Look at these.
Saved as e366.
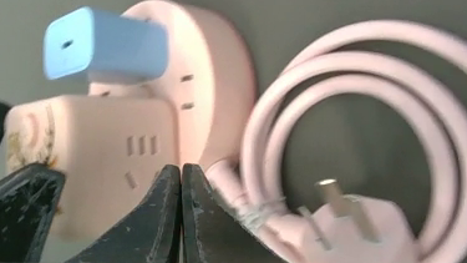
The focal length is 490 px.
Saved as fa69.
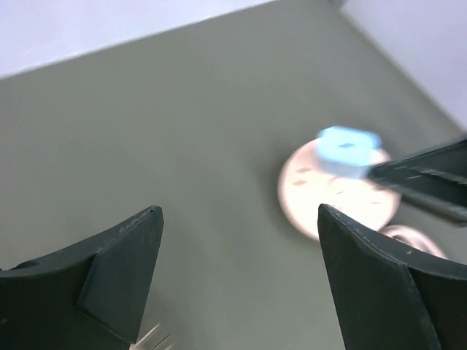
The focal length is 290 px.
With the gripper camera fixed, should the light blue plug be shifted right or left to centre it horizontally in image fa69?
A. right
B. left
B
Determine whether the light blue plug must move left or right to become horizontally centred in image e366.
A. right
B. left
A
